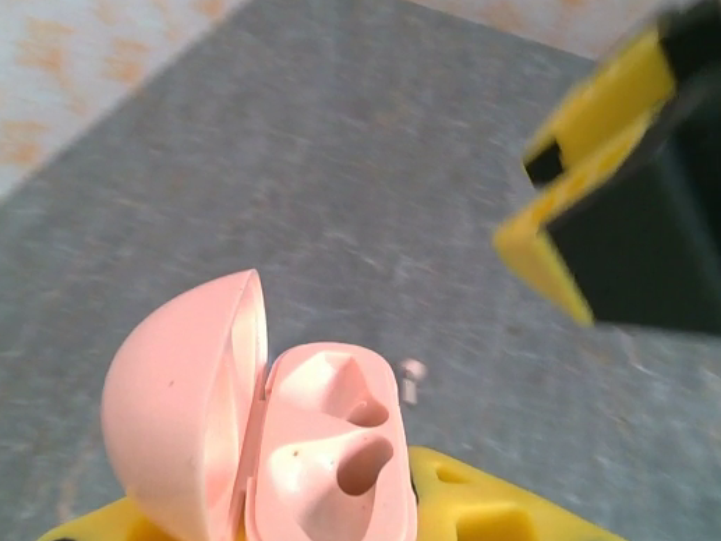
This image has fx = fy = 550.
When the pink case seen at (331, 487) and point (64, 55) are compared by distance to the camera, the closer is the pink case seen at (331, 487).
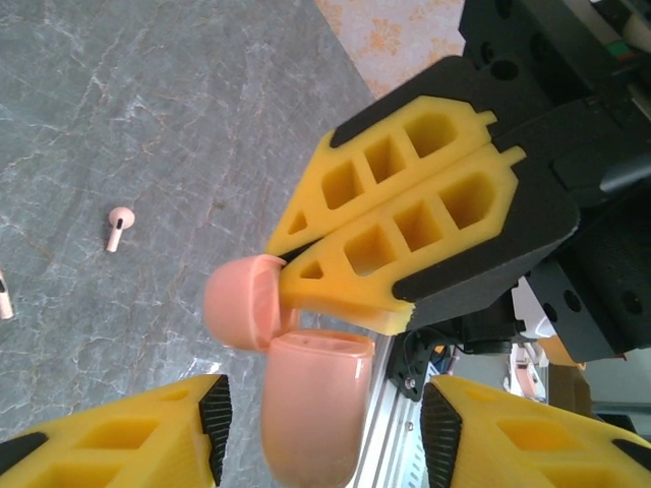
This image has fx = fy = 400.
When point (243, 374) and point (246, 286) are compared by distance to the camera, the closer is point (246, 286).
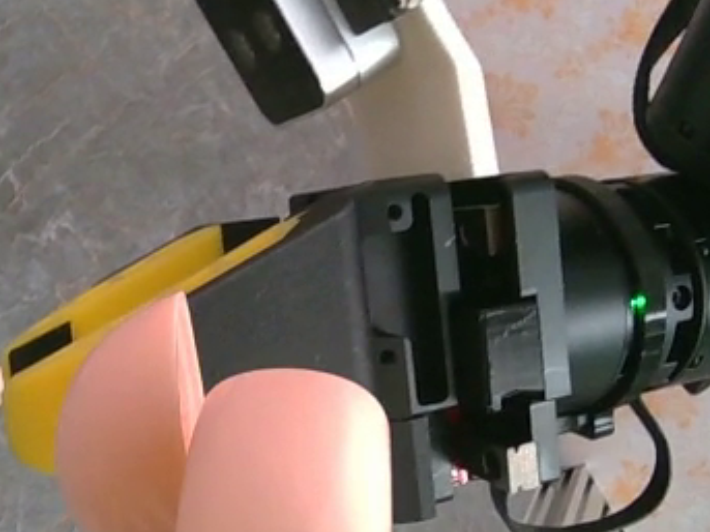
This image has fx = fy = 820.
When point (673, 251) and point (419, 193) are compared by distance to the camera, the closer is point (419, 193).
